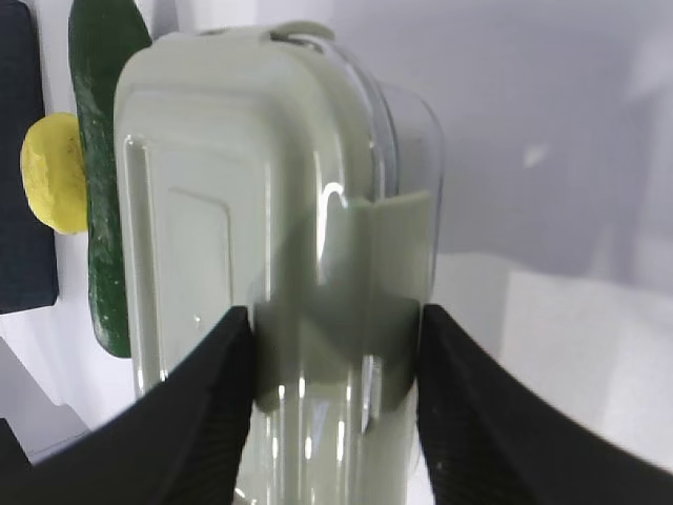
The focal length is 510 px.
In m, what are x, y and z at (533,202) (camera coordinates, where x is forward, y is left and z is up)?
(0.130, -0.049, 0.008)

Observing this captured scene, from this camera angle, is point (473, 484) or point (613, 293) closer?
point (473, 484)

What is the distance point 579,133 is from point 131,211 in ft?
0.372

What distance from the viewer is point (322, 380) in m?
0.101

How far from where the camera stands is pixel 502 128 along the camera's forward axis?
13.2 cm

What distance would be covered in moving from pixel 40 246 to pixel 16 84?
0.398 feet

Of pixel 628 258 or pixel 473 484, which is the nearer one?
pixel 473 484

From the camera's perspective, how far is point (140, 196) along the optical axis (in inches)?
5.36

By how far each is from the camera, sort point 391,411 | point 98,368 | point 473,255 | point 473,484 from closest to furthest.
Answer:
1. point 473,484
2. point 391,411
3. point 473,255
4. point 98,368

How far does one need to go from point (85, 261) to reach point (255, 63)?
32.8 centimetres

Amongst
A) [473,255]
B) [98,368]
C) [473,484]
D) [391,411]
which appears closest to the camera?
[473,484]

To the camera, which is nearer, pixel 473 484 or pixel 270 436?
pixel 473 484

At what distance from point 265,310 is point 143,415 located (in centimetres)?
3.2

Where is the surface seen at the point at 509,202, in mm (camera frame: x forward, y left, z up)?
(134, -44, 8)

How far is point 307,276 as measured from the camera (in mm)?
95

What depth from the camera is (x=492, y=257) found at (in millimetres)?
141

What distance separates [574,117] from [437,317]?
5.6 cm

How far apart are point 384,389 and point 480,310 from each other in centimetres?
5.5

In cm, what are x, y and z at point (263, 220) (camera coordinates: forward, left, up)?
(9.7, 1.4, 0.3)

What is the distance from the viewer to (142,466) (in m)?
0.063

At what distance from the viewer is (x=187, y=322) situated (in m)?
0.134

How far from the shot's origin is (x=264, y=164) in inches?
3.68

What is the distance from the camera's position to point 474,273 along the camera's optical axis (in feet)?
0.478
